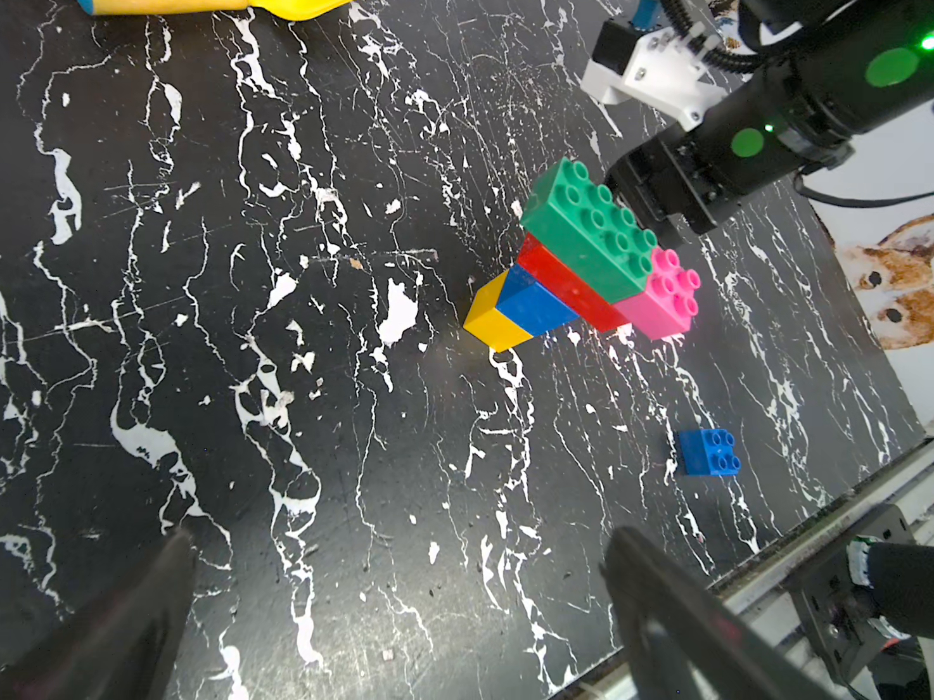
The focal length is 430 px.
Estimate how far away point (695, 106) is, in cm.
27.6
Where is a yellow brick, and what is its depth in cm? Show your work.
Location: (487, 324)
Edges: (481, 288), (505, 349)
Size in the image = √((505 - 481)² + (349 - 288)²) = 66 px
True size ≈ 4.2 cm
Distance from the camera = focal length × true size / size in the image = 430 × 4.2 / 66 = 27.4 cm
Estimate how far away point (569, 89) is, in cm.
43.3
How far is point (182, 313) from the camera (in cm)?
22.3
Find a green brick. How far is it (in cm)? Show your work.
Location: (576, 220)
Edges: (564, 263), (618, 206)
Size in the image = √((618 - 564)² + (263 - 206)²) = 79 px
True size ≈ 3.6 cm
Distance from the camera = focal length × true size / size in the image = 430 × 3.6 / 79 = 19.6 cm
